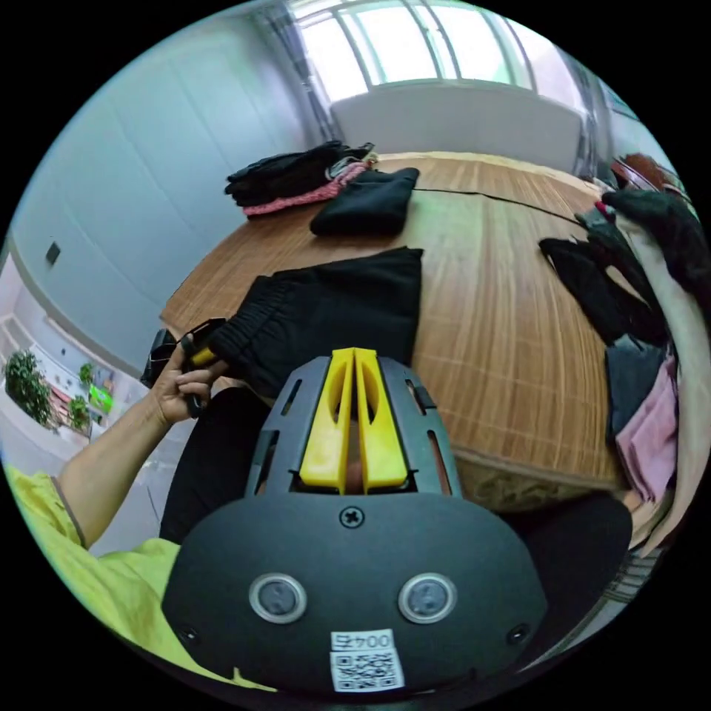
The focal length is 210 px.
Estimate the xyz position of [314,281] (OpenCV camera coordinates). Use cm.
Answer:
(-8.5, -15.6, 38.7)

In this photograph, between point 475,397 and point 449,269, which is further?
point 449,269

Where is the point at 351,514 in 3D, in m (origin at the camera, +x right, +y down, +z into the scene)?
(-0.002, 0.041, 0.046)

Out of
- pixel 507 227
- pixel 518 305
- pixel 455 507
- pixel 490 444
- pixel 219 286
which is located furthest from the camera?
pixel 219 286

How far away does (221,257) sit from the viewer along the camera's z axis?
700 mm

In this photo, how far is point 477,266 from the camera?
343mm

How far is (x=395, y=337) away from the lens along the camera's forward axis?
0.290 meters

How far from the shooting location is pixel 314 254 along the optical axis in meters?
0.497

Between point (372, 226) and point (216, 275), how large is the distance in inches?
23.18

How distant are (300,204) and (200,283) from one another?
54.0cm

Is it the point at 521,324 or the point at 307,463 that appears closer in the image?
the point at 307,463

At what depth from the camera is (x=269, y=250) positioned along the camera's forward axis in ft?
1.933

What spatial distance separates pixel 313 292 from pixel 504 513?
509mm

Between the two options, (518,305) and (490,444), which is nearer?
(490,444)

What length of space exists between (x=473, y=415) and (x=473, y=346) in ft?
0.336

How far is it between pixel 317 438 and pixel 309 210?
879mm

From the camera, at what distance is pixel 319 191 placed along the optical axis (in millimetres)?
626

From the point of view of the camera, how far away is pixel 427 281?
352mm

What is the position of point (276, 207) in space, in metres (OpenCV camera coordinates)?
(-0.358, -0.678, 0.729)

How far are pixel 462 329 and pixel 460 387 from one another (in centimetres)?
9.4

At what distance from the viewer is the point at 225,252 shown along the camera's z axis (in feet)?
2.332

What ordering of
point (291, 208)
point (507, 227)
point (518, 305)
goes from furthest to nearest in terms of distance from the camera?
1. point (291, 208)
2. point (507, 227)
3. point (518, 305)

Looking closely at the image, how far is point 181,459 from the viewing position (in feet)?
0.855
